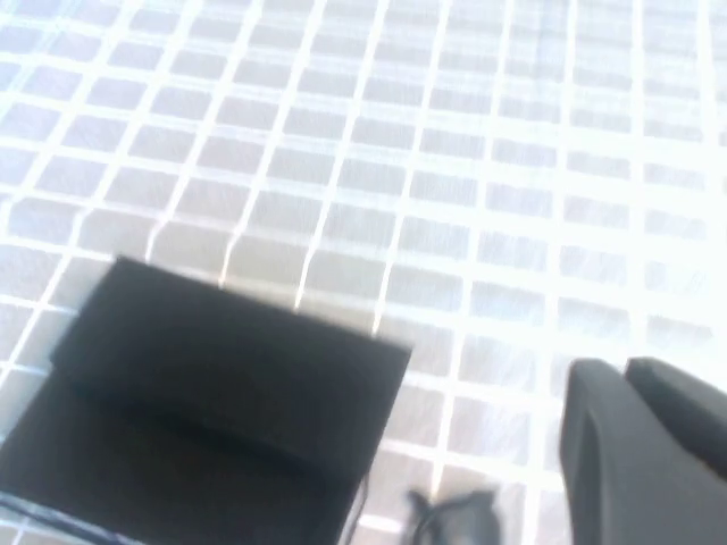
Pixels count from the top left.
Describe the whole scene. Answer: A flat, black object with a ridge or fold across it lies at the lower left on a pale grey surface patterned with a white grid. Dark, out-of-focus shapes show along the bottom edge and at the lower right. The right side of the scene is very bright and washed out.
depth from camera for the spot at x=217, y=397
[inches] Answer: About 13.3 in.
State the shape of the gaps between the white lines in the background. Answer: Roughly rectangular
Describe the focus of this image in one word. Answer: Blurry
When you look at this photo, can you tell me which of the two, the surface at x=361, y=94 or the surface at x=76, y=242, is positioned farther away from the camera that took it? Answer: The surface at x=361, y=94 is more distant.
